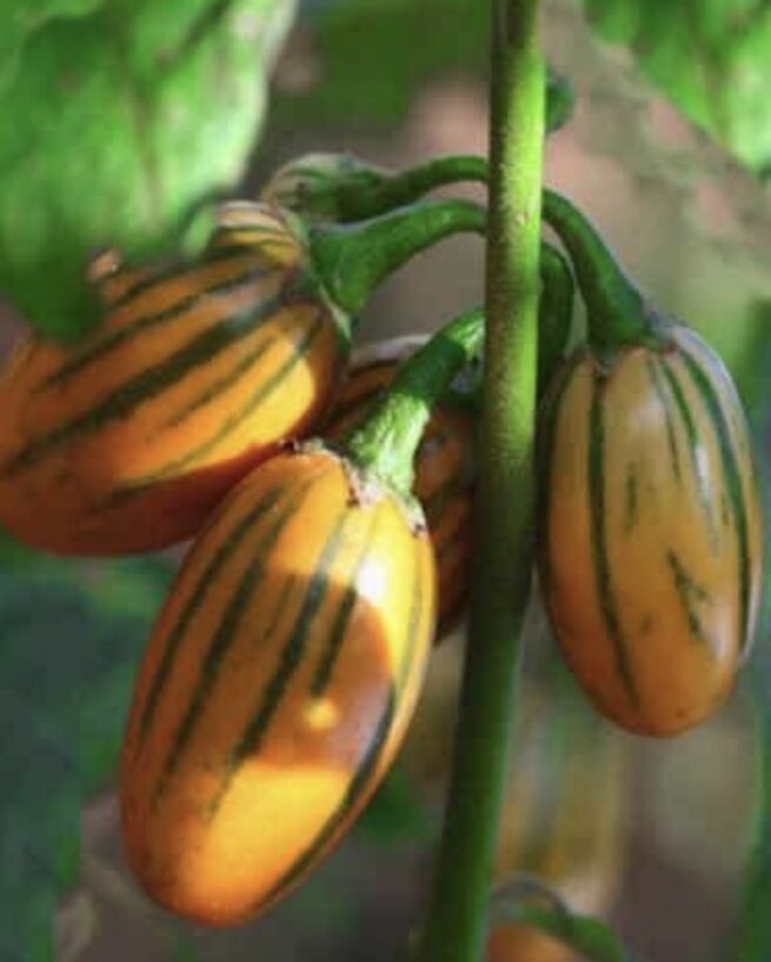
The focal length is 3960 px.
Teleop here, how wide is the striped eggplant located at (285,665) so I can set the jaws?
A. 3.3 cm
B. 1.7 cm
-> A
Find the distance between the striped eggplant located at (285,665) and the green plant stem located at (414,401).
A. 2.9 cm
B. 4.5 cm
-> B
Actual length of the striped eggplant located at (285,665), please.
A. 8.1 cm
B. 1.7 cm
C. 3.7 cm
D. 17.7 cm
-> A
